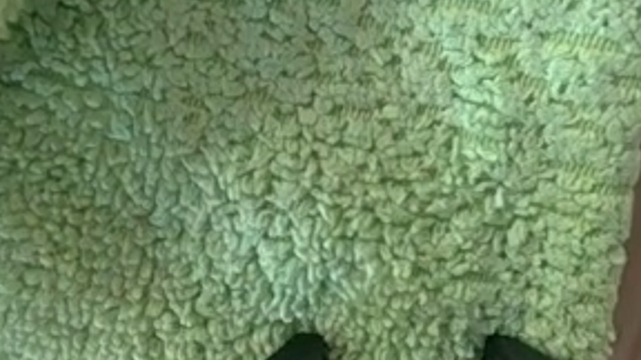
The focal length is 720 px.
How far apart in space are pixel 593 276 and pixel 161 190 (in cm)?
6.2

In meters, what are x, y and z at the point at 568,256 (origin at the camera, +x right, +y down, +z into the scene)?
(0.033, 0.010, 0.094)

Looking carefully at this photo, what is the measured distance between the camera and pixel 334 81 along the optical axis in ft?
0.332

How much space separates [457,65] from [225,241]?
0.041 m

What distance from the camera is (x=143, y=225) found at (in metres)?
0.108

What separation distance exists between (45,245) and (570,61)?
8.0cm

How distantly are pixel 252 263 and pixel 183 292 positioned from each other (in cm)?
1.2

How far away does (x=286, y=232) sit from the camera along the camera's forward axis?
4.07 inches

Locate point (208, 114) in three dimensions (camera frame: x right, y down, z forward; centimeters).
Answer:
(-1.6, -0.9, 10.4)

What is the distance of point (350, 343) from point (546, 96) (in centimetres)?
4.3

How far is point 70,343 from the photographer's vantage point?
4.40 inches

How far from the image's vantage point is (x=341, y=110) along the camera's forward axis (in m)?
0.101

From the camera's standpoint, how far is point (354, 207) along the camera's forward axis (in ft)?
0.330

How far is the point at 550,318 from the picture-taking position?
0.312 ft

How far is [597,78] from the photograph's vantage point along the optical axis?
9.1cm

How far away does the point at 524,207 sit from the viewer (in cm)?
9.5

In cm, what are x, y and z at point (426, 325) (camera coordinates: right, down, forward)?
(1.5, 2.1, 10.0)

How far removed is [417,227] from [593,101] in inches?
1.10
